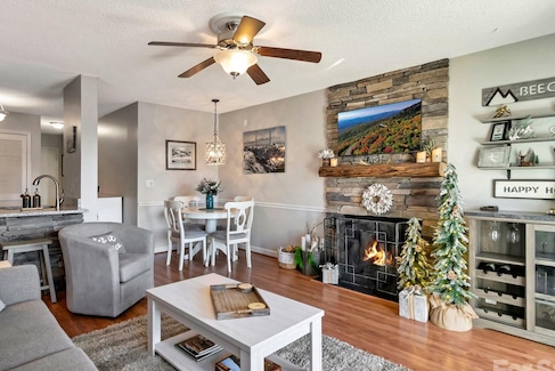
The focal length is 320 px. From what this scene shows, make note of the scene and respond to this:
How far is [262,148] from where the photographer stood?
17.3 ft

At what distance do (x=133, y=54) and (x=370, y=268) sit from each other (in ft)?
11.3

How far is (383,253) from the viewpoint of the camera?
3.74 meters

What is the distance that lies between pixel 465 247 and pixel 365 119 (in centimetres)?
178

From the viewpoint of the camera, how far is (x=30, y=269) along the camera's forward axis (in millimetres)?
2045

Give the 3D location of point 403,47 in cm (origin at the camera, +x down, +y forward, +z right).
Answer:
(-128, 309, 115)

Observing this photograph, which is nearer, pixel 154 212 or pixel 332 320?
pixel 332 320

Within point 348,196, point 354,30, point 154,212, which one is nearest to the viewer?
point 354,30

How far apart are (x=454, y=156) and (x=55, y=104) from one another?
229 inches

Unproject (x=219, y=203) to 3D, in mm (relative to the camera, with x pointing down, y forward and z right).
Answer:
(344, 5974, -1124)

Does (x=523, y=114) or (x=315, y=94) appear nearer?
(x=523, y=114)

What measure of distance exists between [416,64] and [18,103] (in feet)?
19.3

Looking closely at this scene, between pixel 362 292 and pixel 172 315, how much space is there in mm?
2459

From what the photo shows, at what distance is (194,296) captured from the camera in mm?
2067

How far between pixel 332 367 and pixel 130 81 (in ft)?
12.2

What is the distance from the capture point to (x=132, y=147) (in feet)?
16.7

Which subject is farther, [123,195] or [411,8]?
[123,195]

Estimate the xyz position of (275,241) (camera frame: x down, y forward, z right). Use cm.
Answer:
(89, 513, -6)

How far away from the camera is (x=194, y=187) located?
5.70 meters

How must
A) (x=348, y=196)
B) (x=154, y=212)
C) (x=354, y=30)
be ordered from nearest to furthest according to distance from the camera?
(x=354, y=30) < (x=348, y=196) < (x=154, y=212)

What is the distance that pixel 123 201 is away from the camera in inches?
209

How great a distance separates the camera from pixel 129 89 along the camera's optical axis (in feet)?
13.8

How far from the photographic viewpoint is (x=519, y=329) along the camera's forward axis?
279 cm
